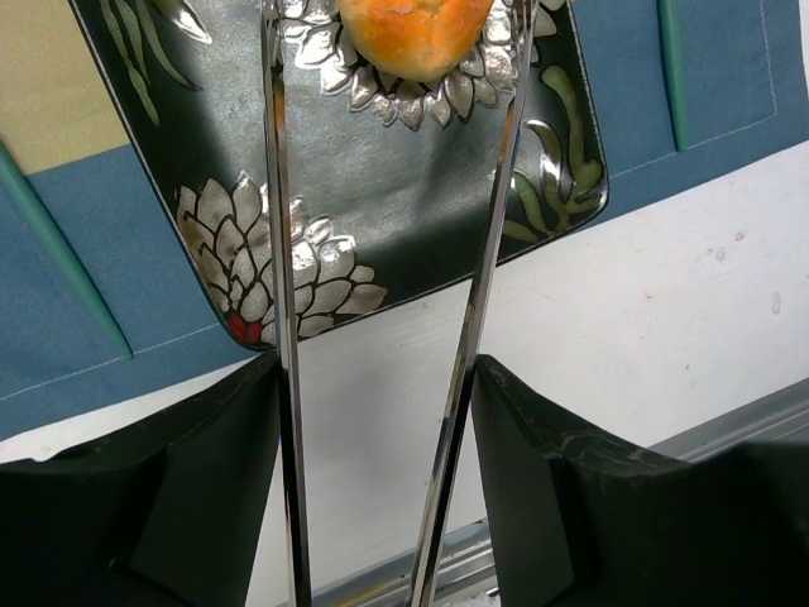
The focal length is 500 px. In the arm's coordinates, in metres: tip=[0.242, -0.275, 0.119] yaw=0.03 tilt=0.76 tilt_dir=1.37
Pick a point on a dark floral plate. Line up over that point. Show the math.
Dark floral plate: pixel (417, 190)
Where the gripper would land: (346, 320)
Offset right in the image ≈ 0.036 m
Offset up in the image ≈ 0.060 m
Image right, in the arm's axes = (cos(yaw), sin(yaw)) = (cos(0.03), sin(0.03)) = (1.000, 0.030)
Image up, in the arm's axes = (-sin(yaw), cos(yaw)) = (-0.030, 1.000)
Move = offset right × image right + offset up × image up = 0.036 × (1.000, 0.030) + 0.060 × (-0.030, 1.000) = (0.034, 0.061) m
Goal = tip + move = (0.242, -0.275) + (0.034, 0.061) = (0.276, -0.214) m
Distance to move = √(0.034² + 0.061²) = 0.070 m
Lined up already (within 0.02 m)? 0.070 ≥ 0.02, so no
